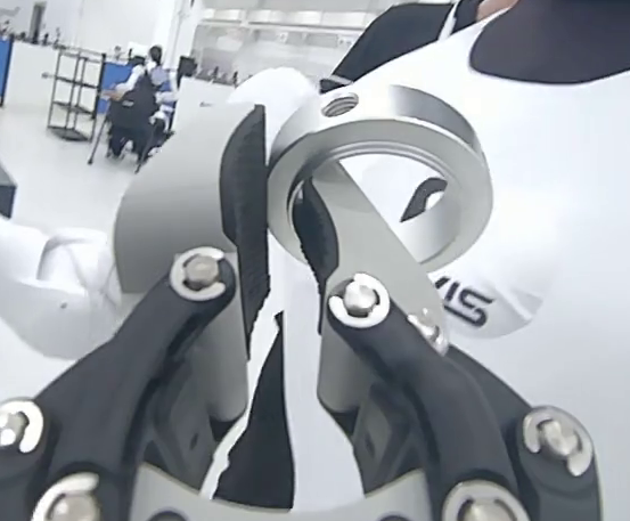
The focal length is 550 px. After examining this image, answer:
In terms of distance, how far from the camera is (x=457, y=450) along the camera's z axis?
0.073 m

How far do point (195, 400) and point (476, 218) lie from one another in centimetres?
7.7

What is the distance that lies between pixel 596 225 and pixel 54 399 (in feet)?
0.610

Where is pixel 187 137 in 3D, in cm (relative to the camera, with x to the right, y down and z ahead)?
(-2.6, -2.5, 10.7)

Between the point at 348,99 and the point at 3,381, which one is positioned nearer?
the point at 348,99

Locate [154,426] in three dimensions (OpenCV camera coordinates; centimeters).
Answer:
(-2.2, 2.3, 7.8)

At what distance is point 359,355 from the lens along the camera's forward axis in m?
0.087

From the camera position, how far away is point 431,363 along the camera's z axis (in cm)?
8.3

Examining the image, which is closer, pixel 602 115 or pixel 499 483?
pixel 499 483

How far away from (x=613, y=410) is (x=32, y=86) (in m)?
7.101

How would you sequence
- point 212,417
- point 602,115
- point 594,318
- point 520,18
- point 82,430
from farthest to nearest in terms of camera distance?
point 520,18 > point 602,115 > point 594,318 > point 212,417 > point 82,430

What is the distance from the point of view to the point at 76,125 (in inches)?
234.62

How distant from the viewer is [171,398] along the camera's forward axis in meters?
0.082

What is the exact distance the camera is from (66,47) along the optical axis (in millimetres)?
6104

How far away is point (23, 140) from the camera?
532.6 cm

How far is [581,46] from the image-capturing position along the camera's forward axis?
259 millimetres

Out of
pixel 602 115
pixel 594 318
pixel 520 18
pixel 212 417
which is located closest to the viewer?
pixel 212 417

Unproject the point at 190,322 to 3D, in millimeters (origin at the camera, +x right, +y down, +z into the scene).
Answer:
(-19, 9, 85)

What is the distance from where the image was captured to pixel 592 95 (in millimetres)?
224

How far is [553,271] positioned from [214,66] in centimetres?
752.4

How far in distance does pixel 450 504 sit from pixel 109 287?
510mm

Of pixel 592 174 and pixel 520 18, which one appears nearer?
pixel 592 174
